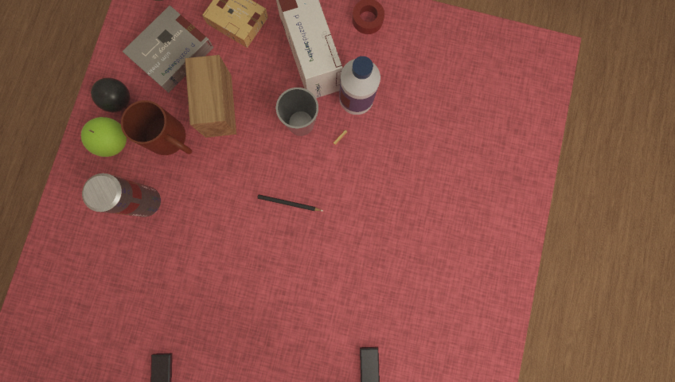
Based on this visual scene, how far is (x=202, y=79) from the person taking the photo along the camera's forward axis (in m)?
0.605

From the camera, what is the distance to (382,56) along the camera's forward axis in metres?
0.699

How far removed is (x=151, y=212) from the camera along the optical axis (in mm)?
638

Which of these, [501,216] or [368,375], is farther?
[501,216]

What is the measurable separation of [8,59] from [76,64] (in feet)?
0.782

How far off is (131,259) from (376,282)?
410 millimetres

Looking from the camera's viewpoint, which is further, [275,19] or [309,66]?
[275,19]

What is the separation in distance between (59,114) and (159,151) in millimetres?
987

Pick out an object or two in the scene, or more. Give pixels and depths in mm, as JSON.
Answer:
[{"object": "box", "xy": [311, 45], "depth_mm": 600}, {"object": "can", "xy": [120, 196], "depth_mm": 527}, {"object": "ball", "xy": [110, 95], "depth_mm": 624}]

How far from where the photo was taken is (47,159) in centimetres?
131.7

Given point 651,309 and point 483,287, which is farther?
point 651,309

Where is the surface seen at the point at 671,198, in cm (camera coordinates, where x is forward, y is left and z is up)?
(135.1, -116.6, -2.6)

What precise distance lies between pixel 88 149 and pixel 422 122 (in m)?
0.555

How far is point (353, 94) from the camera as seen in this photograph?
23.41 inches

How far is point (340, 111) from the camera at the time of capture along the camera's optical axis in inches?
26.93

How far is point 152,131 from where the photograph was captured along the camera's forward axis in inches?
26.28

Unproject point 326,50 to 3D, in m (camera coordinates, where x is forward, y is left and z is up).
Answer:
(0.599, 0.017, 0.218)

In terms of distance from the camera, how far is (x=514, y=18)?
142.1 centimetres
